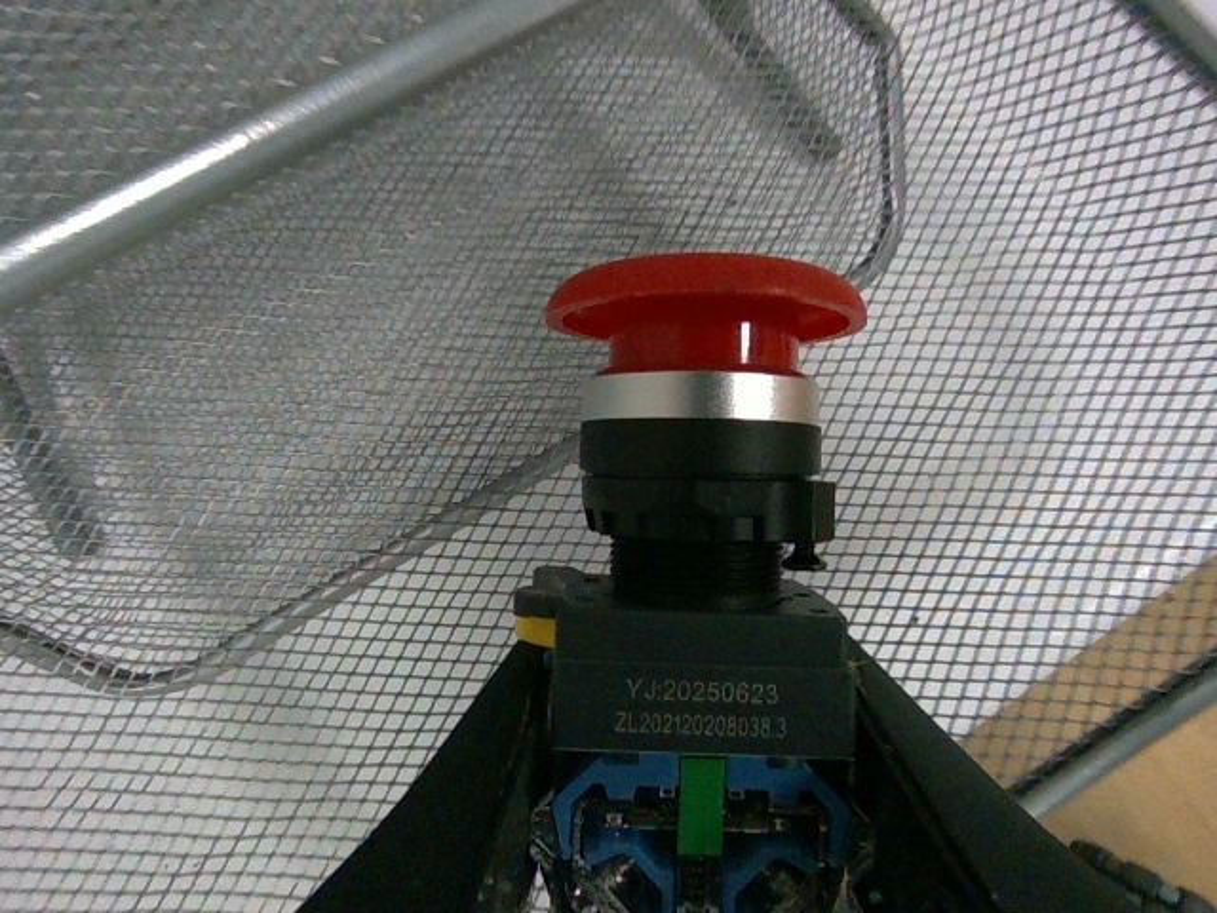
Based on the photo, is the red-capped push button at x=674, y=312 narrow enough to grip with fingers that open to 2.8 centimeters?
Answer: yes
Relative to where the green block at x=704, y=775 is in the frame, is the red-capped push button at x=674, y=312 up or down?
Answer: up
